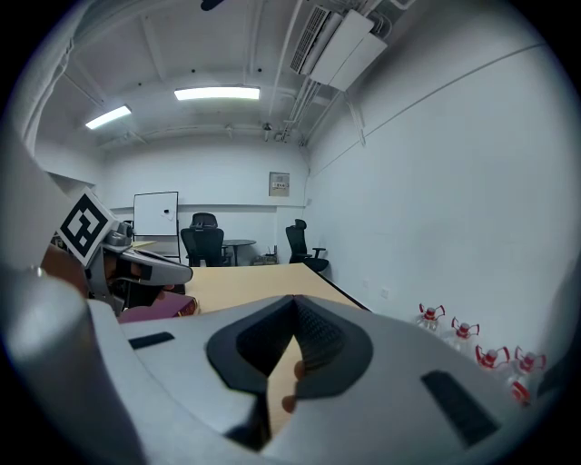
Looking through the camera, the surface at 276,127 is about 2.38 m away.
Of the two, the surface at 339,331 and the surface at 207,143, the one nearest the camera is the surface at 339,331.
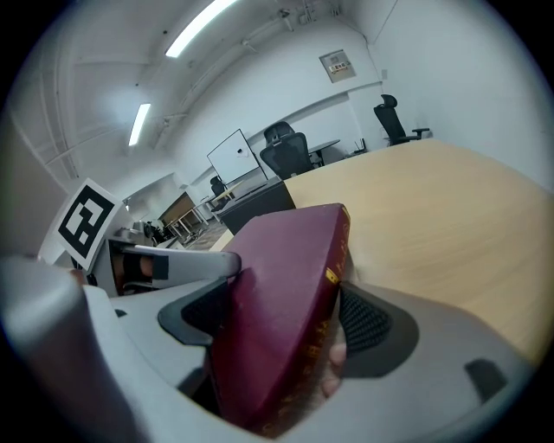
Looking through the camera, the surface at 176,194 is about 3.94 m away.
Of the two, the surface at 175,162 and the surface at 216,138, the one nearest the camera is the surface at 216,138.
